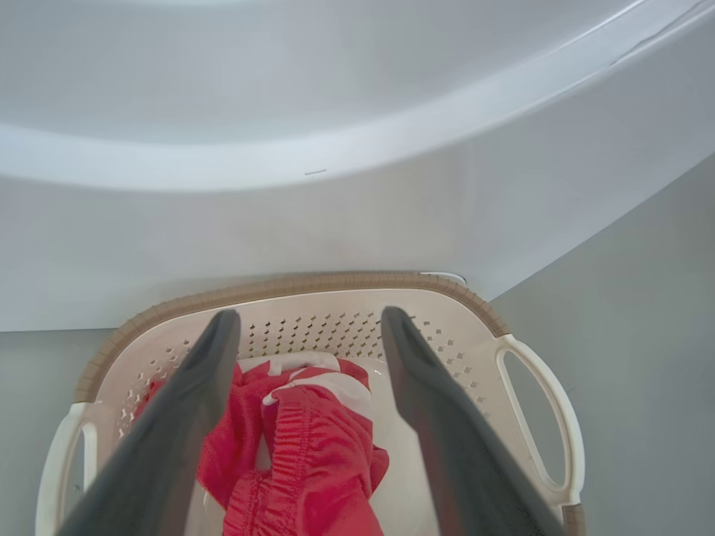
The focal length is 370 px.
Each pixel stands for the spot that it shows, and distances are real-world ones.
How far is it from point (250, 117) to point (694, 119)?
0.217m

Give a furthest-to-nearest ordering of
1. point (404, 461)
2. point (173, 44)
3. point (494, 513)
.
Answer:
point (404, 461) → point (173, 44) → point (494, 513)

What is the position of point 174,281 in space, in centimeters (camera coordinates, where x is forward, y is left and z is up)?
(24.0, 12.8, -1.0)

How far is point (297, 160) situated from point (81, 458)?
236 mm

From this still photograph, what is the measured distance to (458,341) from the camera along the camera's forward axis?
29.9cm

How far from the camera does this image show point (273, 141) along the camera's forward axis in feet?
0.560

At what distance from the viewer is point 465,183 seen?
20.3 centimetres

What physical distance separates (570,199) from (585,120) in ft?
0.245

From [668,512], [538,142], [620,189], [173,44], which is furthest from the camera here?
[668,512]

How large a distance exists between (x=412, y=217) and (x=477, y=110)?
71mm

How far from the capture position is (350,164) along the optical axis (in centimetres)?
18.4

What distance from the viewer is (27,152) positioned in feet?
0.458

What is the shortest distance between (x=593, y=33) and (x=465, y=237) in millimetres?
135

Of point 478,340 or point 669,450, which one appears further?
point 669,450

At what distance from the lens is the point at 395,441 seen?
0.358 m

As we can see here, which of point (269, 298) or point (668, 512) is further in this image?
point (668, 512)

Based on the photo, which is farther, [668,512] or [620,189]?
[668,512]

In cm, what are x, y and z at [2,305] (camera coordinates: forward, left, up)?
(23.0, 26.3, -2.9)

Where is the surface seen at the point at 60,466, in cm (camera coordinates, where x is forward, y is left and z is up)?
(18.1, 16.7, -11.3)

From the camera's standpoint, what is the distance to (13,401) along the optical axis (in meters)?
0.280

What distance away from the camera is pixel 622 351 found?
0.541m

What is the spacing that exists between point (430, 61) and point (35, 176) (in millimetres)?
185

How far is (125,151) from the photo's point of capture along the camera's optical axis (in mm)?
154
